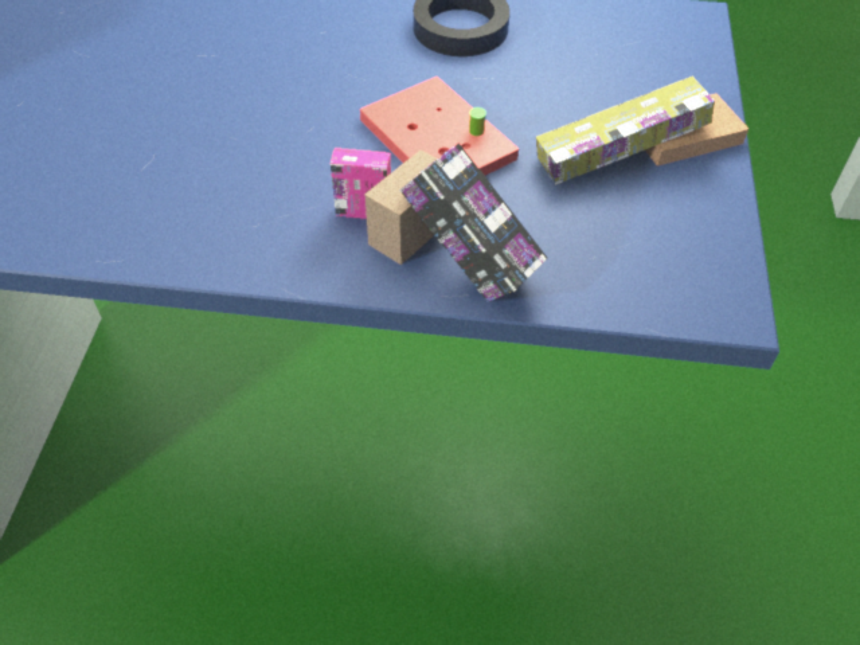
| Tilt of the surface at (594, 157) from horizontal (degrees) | 90 deg |
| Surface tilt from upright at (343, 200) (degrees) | 0 deg |
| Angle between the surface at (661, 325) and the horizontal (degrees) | 0 deg |
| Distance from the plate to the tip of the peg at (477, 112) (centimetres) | 2.3 cm |
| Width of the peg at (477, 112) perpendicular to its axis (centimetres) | 1.6 cm |
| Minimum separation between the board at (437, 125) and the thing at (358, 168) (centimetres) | 4.2 cm |
